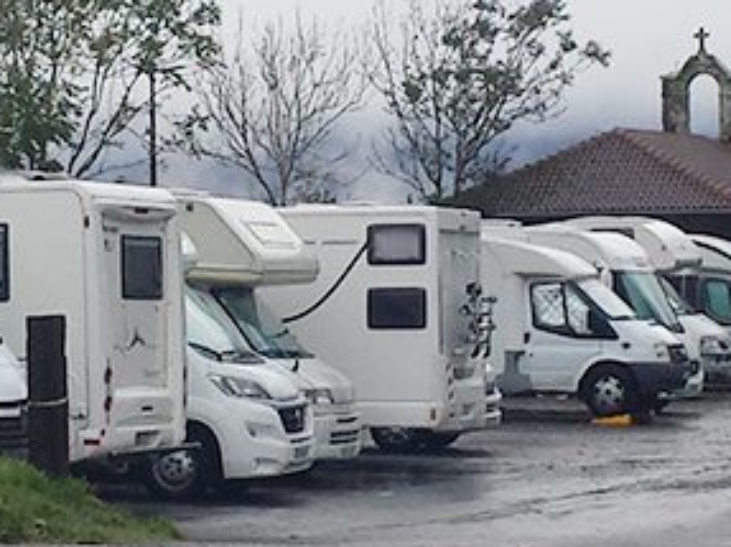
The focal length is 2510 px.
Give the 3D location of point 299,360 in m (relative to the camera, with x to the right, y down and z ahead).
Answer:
(-0.63, 0.83, 24.02)

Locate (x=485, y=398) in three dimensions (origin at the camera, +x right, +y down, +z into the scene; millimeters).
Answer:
(1299, 1357, 27416)

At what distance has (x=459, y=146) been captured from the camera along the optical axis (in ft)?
199

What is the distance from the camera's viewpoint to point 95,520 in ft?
58.6

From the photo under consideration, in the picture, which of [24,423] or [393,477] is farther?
[393,477]

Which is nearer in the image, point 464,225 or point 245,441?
point 245,441

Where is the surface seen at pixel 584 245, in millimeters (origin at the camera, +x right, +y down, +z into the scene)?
(3035, -389, 35019)

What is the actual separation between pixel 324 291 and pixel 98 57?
2142cm

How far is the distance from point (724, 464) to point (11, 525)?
11.7 metres

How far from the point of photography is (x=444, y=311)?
1025 inches

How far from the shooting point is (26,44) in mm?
44140

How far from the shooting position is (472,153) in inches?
2384

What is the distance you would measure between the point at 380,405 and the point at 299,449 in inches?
149

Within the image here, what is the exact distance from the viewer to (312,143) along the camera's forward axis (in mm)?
59166

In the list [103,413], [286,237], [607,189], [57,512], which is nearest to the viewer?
[57,512]

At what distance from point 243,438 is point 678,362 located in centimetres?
1311

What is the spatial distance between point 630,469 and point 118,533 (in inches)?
383

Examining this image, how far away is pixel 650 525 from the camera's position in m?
19.9

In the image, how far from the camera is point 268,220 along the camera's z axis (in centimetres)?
2495

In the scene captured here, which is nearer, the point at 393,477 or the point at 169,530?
the point at 169,530

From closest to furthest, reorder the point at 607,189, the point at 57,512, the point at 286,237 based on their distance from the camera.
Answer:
1. the point at 57,512
2. the point at 286,237
3. the point at 607,189

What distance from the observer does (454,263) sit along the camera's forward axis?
87.0ft

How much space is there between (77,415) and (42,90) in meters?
24.1
